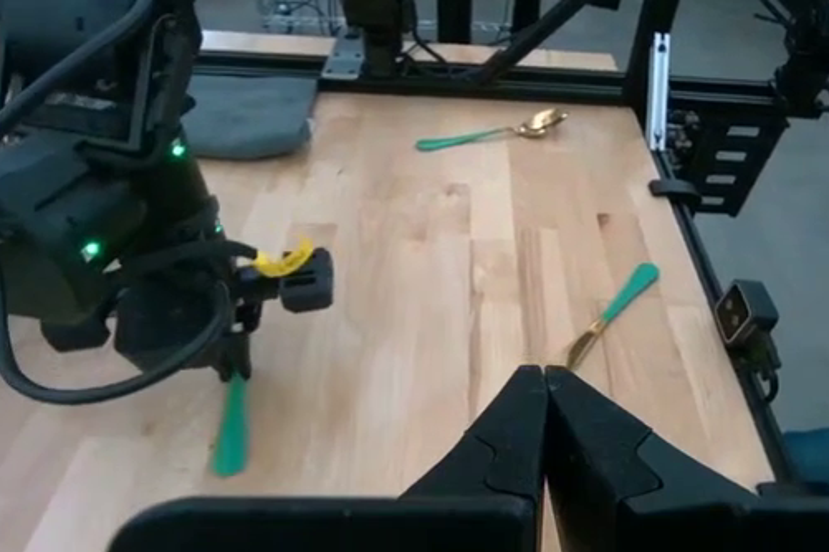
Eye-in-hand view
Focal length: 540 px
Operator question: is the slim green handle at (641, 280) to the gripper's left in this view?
no

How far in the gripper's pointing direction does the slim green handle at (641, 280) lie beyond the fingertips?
408 millimetres

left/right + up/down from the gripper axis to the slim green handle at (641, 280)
right by 138 millimetres, then down by 103 millimetres

